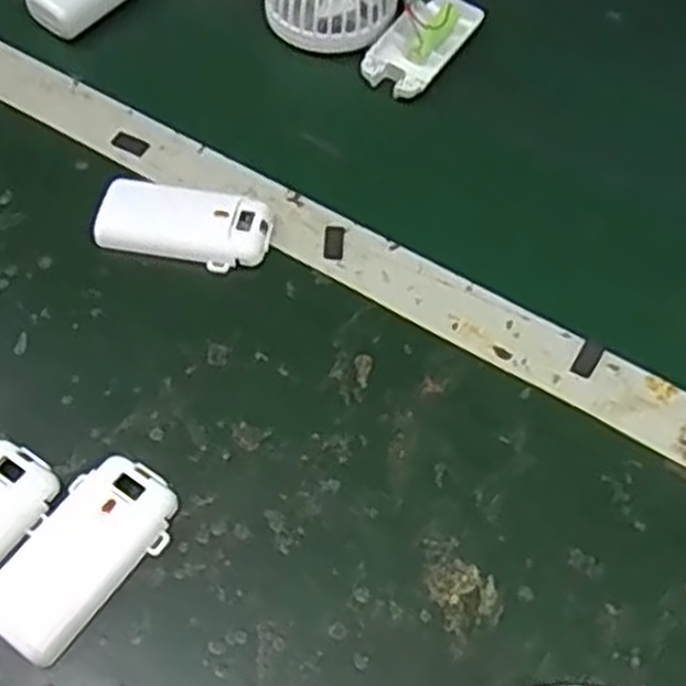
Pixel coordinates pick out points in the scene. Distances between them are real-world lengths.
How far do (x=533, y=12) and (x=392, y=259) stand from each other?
0.853 ft

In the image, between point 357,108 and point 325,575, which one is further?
point 357,108

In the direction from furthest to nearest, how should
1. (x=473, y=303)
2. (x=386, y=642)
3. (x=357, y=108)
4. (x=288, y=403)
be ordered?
(x=357, y=108) → (x=473, y=303) → (x=288, y=403) → (x=386, y=642)

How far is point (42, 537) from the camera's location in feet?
1.177

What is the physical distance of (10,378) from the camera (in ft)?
1.360

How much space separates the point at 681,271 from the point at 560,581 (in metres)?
0.256

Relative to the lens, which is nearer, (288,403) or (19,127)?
(288,403)

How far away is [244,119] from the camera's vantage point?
24.31 inches

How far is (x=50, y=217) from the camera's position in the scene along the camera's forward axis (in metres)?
0.476

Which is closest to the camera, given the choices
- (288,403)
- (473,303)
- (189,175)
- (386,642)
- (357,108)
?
(386,642)

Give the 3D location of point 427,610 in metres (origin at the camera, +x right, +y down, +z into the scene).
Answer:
(0.036, 0.114, 0.361)

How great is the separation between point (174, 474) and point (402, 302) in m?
0.153

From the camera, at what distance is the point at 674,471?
16.11 inches

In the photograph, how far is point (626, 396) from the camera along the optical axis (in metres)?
0.431

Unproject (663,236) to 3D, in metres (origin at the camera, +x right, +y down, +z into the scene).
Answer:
(0.197, -0.064, 0.559)

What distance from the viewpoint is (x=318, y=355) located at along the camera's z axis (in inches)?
17.05

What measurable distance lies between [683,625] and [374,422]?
6.22 inches

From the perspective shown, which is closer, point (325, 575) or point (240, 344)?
point (325, 575)

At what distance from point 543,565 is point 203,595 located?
5.85 inches

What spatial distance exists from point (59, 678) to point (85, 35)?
18.40 inches

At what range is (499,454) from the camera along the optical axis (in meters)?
0.407

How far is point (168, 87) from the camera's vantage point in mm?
625

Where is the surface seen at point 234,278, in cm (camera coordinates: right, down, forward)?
(-5.9, -3.4, 46.1)
